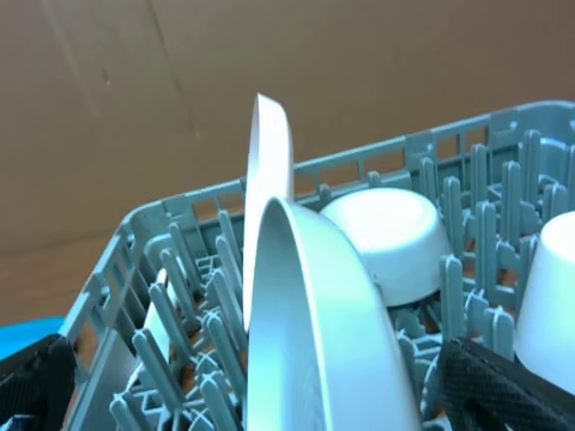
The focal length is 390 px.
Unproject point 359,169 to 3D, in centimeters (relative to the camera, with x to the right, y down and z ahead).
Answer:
(8.0, -5.2, 44.3)

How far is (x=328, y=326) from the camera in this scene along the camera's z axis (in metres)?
0.08

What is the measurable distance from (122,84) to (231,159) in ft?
0.64

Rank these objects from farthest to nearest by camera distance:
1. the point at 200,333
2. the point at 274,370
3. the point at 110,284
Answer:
the point at 200,333, the point at 110,284, the point at 274,370

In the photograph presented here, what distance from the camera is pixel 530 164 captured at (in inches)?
17.58

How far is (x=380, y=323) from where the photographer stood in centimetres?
8.8

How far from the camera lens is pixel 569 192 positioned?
16.44 inches

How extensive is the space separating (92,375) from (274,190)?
197 mm

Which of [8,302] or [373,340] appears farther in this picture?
[8,302]

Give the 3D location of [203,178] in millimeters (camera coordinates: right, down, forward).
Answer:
(-137, -59, 622)

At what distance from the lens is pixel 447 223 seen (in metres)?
0.37

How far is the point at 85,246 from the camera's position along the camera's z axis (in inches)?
24.86

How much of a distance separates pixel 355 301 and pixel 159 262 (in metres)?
0.40

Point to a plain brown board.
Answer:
[55,120]

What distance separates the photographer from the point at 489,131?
442 millimetres

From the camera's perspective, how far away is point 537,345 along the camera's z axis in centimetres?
22.9

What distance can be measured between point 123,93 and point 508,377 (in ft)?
1.98
